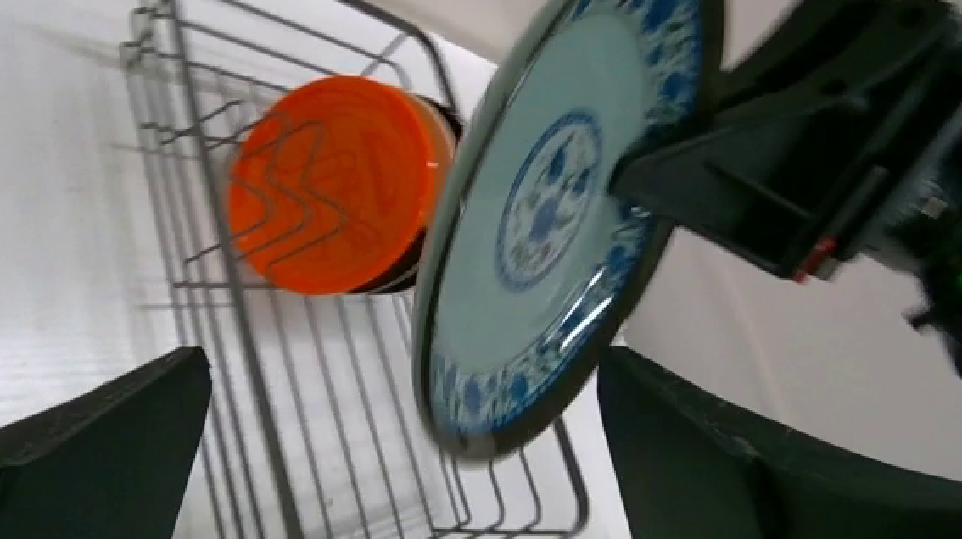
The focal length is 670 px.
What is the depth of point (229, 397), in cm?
41.3
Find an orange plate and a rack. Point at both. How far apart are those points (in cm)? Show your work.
Orange plate: at (335, 175), depth ≈ 43.7 cm
Rack: at (357, 533), depth ≈ 44.8 cm
Offset across the image ≈ 24.0 cm
Depth offset = 44.8 - 43.7 = 1.1 cm
Straight-line distance = √(offset across the image² + depth offset²) = √(24.0² + 1.1²) = 24.0 cm
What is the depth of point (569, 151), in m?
0.18
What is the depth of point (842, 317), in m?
0.78
